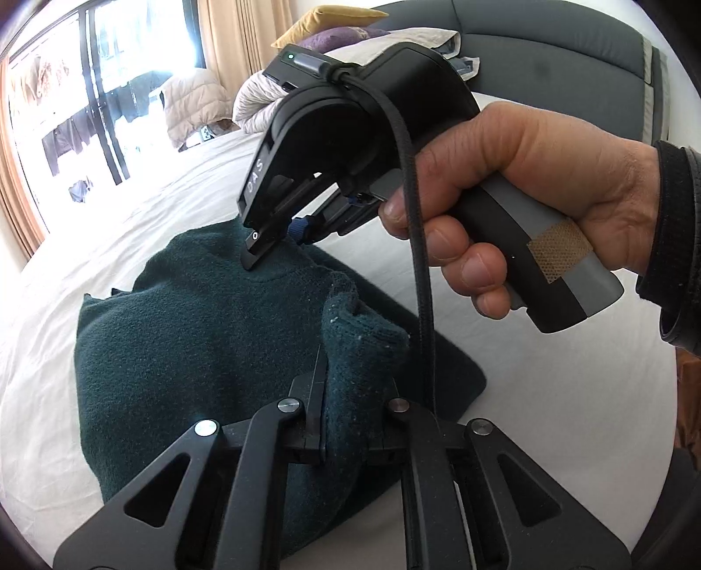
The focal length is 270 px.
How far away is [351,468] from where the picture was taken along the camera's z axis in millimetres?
67

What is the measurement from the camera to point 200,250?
7.47 inches

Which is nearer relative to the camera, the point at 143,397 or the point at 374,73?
the point at 374,73

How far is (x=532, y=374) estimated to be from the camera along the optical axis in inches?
5.75

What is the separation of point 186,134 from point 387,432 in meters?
2.085

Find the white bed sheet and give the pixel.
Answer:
(154, 193)

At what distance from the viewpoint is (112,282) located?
0.302 m

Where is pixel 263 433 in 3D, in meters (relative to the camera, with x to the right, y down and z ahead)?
(-0.022, 0.040, 0.063)

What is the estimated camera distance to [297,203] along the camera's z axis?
13.6 cm

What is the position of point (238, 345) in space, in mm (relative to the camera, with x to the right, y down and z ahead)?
(-60, 34, 143)

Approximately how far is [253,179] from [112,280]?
1.226 ft

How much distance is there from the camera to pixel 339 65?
0.300ft

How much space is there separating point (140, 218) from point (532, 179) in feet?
2.212

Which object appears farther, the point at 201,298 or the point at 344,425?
the point at 201,298

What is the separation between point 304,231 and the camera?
184 millimetres

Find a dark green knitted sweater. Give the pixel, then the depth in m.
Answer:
[188,333], 0.146 m

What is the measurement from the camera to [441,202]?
3.62 inches

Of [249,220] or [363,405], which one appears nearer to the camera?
[363,405]

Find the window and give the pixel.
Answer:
[69,135]

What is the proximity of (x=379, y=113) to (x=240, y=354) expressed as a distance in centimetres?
13.7
